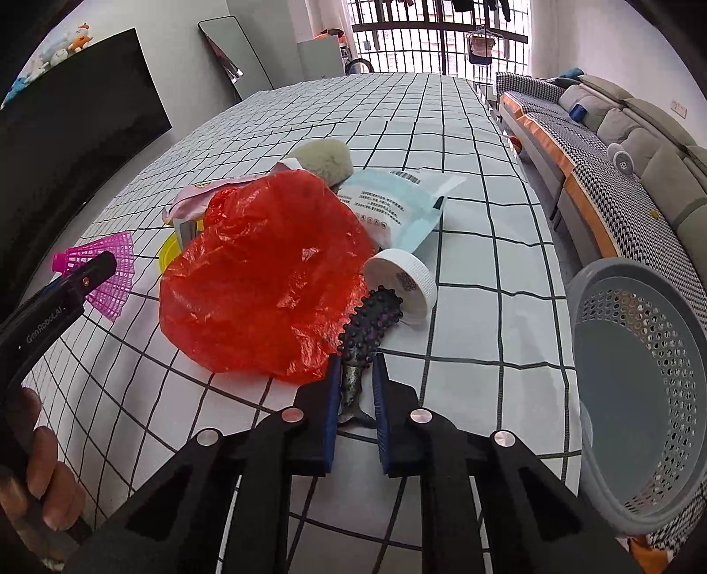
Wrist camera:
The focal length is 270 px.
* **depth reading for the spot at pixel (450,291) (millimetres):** 152
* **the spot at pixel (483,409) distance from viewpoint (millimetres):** 111
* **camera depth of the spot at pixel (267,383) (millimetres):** 136
